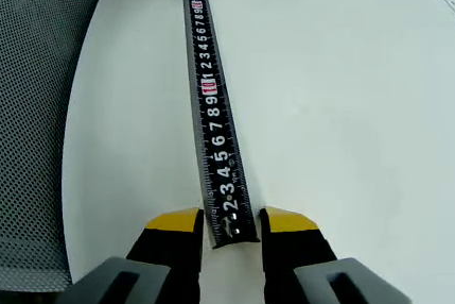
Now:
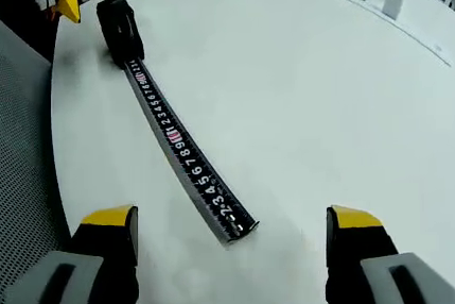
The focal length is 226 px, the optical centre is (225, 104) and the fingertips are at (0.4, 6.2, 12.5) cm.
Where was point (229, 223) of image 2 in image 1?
[227, 223]
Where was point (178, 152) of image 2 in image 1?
[205, 109]
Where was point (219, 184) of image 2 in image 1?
[236, 169]
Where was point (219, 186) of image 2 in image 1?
[235, 172]
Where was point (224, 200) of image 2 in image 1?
[234, 191]
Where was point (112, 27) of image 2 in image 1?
out of view
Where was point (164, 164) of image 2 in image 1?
[186, 116]
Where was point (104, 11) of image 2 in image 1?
out of view
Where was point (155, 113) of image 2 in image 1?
[197, 51]
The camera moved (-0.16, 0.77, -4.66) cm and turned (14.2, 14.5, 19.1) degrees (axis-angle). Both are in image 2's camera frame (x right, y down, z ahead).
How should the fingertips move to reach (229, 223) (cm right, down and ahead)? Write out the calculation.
Match in image 1: (227, 223)
Lens distortion: large, but it has little effect on this depth
Corrected for the turn = (227, 223) rotated by (-14.2, -14.5, -19.1) degrees = (222, 309)
Parallax in y = 309 - 223 = 86 px
Pixels from centre = 309 - 104 = 205 px
Depth = (focal length · move down - pixels from centre · move ahead) / parallax = (226 · 0.77 - 205 · (-4.66)) / 86 = (174.02 - (-955.3)) / 86 = 1129.32 / 86 = 13.1 cm
Right of the camera ≈ 0.3 cm
Down from the camera ≈ 7.7 cm
From the fingertips = (right, down, depth) - fingertips = (0.3, 7.7, 13.1) - (0.4, 6.2, 12.5) = (-0.1, 1.5, 0.6) cm
Between the fingers? maybe
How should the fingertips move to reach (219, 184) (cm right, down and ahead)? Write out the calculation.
Match in image 1: (236, 169)
Lens distortion: small
Corrected for the turn = (236, 169) rotated by (-14.2, -14.5, -19.1) degrees = (211, 237)
Parallax in y = 237 - 184 = 53 px
Pixels from centre = 237 - 104 = 133 px
Depth = (focal length · move down - pixels from centre · move ahead) / parallax = (226 · 0.77 - 133 · (-4.66)) / 53 = (174.02 - (-619.78)) / 53 = 793.8 / 53 = 15.0 cm
Right of the camera ≈ -0.4 cm
Down from the camera ≈ 5.6 cm
From the fingertips = (right, down, depth) - fingertips = (-0.4, 5.6, 15.0) - (0.4, 6.2, 12.5) = (-0.8, -0.6, 2.5) cm
Between the fingers? no
